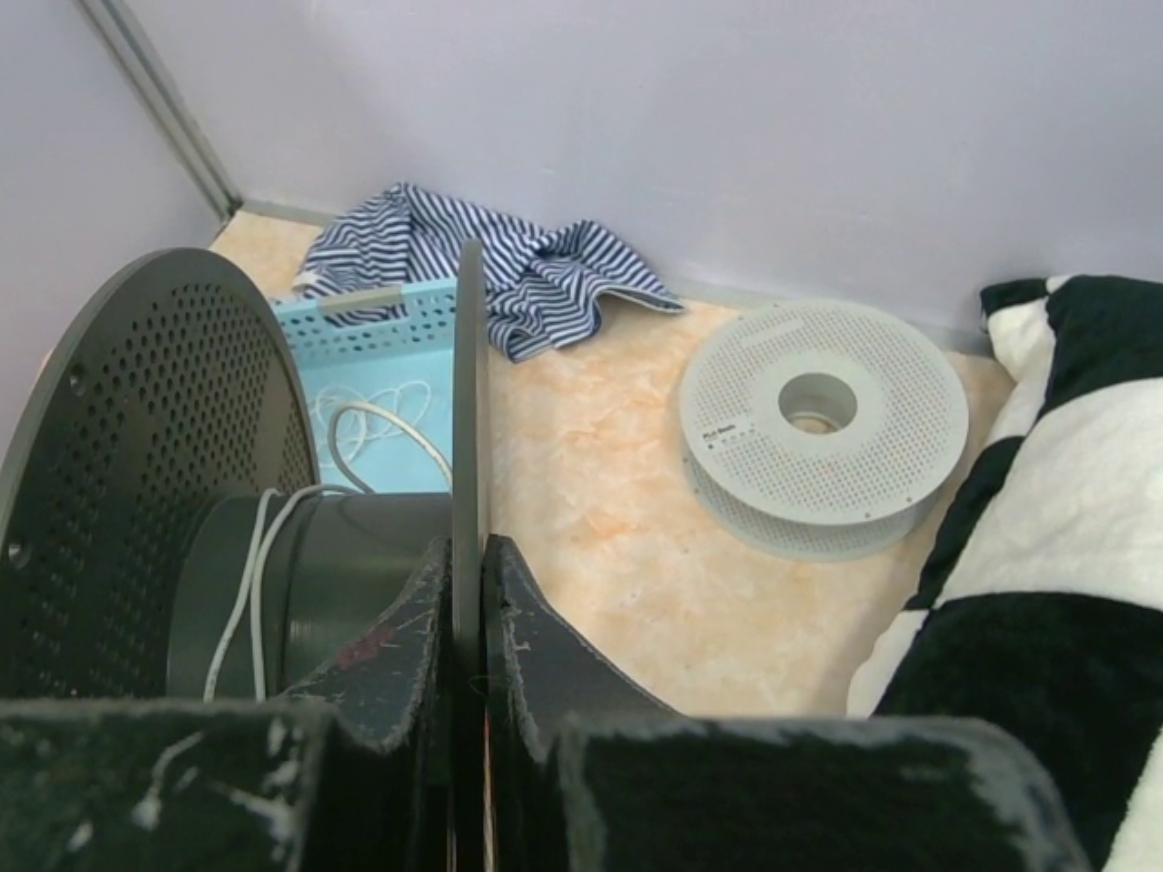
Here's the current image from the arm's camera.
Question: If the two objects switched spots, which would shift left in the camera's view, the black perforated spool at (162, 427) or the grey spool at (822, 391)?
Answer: the grey spool

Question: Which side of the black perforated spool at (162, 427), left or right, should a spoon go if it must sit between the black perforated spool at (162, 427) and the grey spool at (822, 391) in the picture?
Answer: right

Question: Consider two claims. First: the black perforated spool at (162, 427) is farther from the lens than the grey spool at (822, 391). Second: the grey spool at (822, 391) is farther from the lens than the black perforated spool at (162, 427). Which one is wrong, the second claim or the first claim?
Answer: the first claim

